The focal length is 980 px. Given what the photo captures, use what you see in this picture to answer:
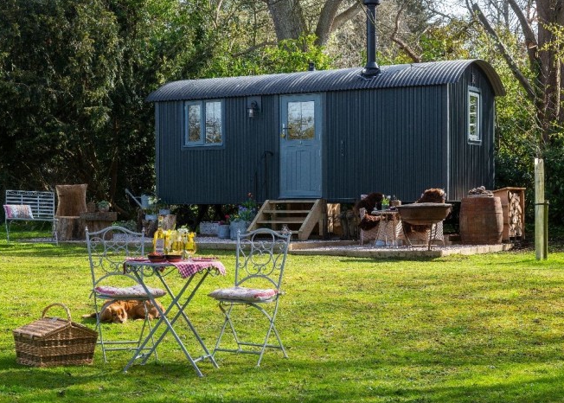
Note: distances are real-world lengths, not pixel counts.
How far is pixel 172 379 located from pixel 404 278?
5326 millimetres

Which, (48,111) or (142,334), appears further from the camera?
(48,111)

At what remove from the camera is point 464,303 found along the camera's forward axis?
8534mm

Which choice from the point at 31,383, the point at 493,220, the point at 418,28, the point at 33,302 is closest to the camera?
the point at 31,383

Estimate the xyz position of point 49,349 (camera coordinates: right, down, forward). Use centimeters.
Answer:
(-137, 87, 577)

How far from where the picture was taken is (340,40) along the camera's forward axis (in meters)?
32.7

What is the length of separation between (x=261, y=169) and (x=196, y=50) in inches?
194

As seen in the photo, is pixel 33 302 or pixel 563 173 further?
pixel 563 173

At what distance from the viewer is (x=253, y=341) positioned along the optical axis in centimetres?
672

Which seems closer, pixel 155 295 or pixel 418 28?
pixel 155 295

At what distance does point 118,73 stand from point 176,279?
10.7m

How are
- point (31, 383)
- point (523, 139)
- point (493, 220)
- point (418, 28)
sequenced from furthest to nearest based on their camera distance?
point (418, 28), point (523, 139), point (493, 220), point (31, 383)

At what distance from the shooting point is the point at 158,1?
21.9 meters

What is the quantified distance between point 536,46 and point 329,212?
232 inches

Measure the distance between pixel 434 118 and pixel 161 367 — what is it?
10.8 metres

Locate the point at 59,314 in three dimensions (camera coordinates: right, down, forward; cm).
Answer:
(-183, 93, 807)

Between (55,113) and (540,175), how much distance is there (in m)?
11.1

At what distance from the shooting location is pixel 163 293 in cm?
608

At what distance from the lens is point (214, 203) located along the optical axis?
1832 cm

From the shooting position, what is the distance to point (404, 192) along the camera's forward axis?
16.2 metres

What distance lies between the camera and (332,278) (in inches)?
417

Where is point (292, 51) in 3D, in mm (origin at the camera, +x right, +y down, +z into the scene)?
(257, -3567, 23336)

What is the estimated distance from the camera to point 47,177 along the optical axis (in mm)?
21347
